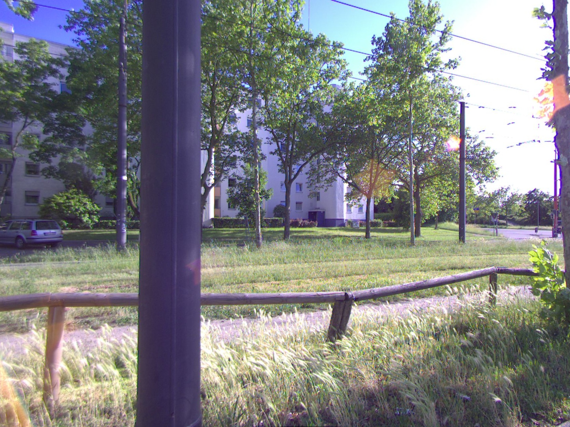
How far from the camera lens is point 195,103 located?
199 cm

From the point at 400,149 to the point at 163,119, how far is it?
32.8m

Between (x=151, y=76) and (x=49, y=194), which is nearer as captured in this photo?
(x=151, y=76)

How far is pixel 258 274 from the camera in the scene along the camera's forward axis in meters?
8.34

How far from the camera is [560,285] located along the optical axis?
155 inches

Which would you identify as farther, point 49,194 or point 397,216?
point 397,216

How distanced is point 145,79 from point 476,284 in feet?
24.9

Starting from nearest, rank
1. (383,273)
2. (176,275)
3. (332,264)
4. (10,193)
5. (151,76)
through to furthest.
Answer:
(151,76) → (176,275) → (383,273) → (332,264) → (10,193)

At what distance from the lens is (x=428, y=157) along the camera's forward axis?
3159 centimetres

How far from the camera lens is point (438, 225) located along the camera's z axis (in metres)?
58.5

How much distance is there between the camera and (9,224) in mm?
19019

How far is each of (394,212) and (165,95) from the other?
48870mm

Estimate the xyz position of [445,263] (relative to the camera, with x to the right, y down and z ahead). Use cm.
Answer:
(491, 147, 1041)

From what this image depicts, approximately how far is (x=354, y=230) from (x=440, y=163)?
13927 millimetres

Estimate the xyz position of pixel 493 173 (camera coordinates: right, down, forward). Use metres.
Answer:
(19.06, -3.47, 30.82)

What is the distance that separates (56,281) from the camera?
717 centimetres

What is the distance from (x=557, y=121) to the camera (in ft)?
13.5

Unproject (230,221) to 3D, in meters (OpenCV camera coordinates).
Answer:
(-6.38, 0.95, 42.22)

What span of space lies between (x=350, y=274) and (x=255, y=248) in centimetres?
700

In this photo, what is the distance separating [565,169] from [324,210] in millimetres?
48299

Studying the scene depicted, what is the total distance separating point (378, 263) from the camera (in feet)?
32.5

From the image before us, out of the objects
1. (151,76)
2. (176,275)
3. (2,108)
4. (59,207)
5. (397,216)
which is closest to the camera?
(151,76)

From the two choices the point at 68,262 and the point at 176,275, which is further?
the point at 68,262
